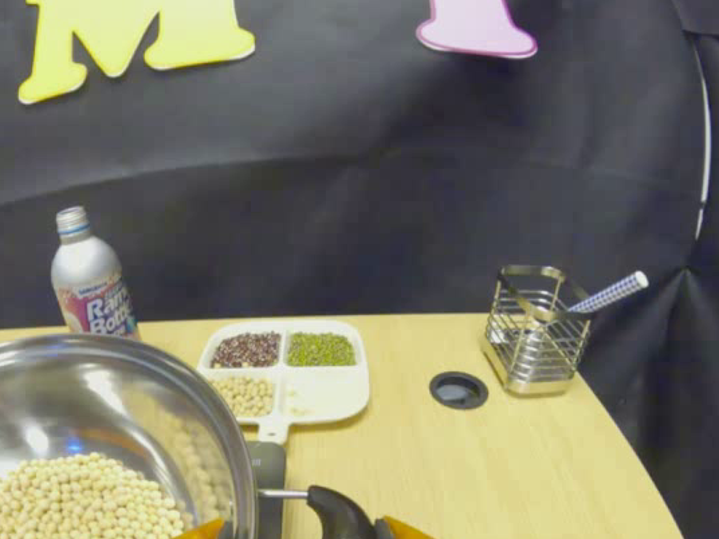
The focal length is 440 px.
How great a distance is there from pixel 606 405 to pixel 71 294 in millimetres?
938

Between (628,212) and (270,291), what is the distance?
59.1 centimetres

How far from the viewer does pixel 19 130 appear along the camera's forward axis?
1.579ft

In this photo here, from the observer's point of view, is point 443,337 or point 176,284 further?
point 176,284

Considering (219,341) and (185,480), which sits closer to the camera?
(185,480)

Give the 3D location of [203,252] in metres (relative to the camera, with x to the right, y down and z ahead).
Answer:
(-0.225, -0.034, 0.605)

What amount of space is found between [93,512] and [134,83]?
0.597 metres

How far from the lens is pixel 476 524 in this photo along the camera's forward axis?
228 millimetres

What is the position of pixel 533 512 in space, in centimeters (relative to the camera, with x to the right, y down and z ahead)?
(12.9, 17.9, 23.6)

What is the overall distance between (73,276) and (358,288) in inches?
16.24

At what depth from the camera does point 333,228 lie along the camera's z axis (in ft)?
1.992

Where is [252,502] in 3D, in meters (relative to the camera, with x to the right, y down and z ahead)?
(-0.034, 0.087, 0.121)

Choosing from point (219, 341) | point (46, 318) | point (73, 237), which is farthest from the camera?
point (46, 318)

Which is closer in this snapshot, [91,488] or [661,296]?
[91,488]

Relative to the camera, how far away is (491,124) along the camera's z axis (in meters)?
0.557

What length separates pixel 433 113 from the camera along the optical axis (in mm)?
550

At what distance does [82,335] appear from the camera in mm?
211

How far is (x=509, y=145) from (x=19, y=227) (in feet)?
2.469

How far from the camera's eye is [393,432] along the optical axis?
1.049 ft

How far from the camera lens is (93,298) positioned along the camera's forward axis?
1.054 feet

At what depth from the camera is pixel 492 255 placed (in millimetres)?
629

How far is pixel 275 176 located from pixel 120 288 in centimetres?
29.5

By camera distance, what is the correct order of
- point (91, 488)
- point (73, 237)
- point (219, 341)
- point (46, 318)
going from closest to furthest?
point (91, 488) < point (73, 237) < point (219, 341) < point (46, 318)
